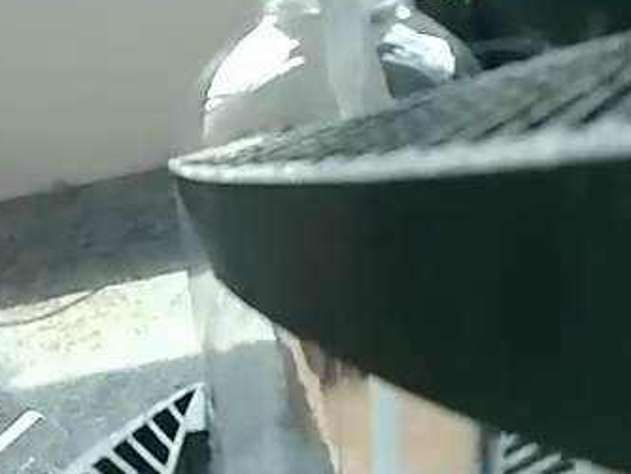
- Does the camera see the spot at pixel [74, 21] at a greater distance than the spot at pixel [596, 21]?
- Yep.
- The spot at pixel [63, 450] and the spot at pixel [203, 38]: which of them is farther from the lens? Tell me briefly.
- The spot at pixel [203, 38] is the more distant one.
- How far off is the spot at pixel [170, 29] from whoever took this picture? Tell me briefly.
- The depth is 18.3 inches.
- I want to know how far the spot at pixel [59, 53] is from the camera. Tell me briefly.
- 17.9 inches.
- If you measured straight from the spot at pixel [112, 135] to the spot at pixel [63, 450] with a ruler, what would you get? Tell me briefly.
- I'd say 8.4 inches.
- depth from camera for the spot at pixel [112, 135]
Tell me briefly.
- Close to 19.2 inches.
